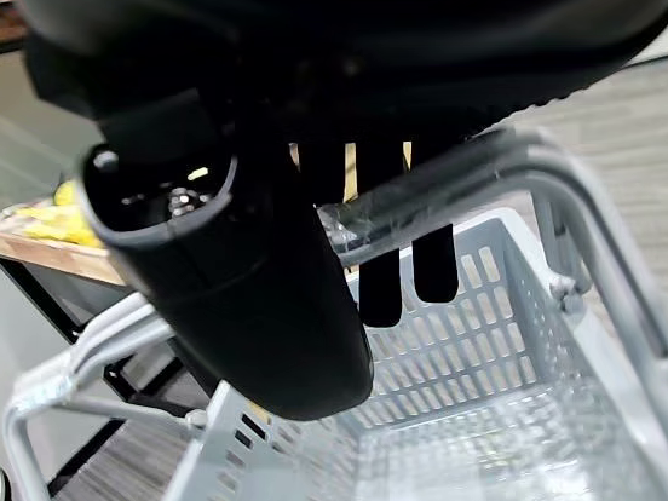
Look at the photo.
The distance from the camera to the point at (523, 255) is 26.1 cm.
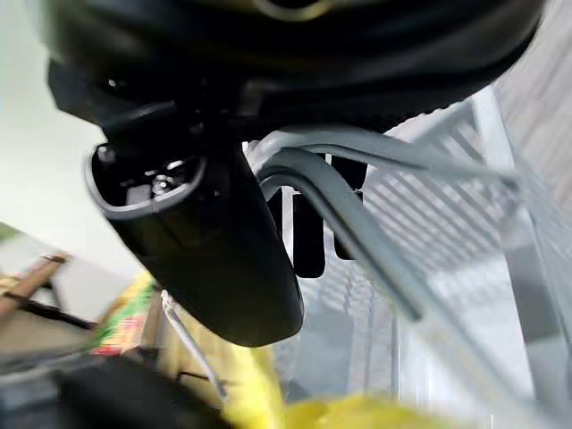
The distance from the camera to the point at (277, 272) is 7.0 cm.
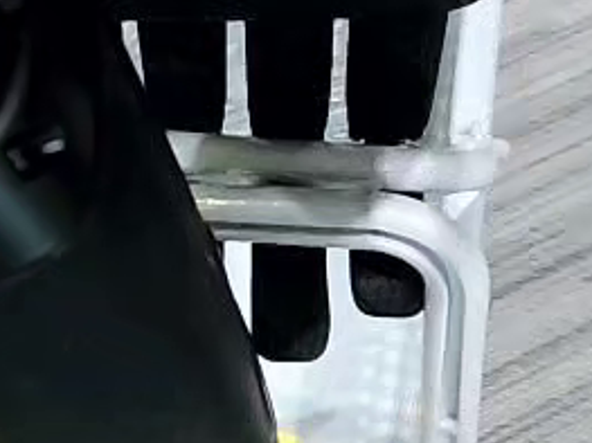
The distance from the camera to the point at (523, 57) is 77.7 cm.
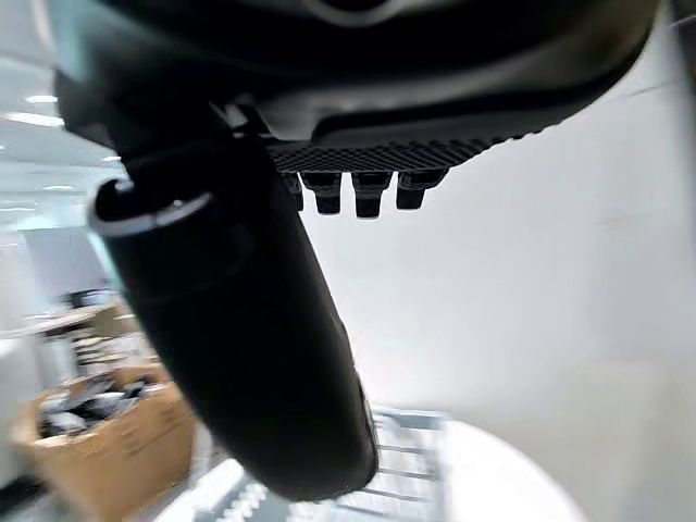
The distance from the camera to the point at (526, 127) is 7.0 cm.
